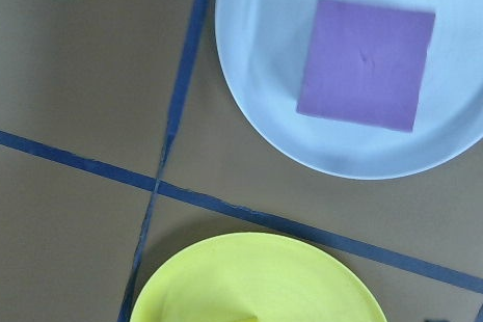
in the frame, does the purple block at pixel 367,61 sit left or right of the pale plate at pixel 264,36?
right
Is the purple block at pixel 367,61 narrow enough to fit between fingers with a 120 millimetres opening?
yes
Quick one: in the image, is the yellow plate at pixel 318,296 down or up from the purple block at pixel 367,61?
down
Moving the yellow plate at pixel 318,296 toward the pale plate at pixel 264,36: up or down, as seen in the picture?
up
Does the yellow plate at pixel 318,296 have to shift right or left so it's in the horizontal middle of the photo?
left
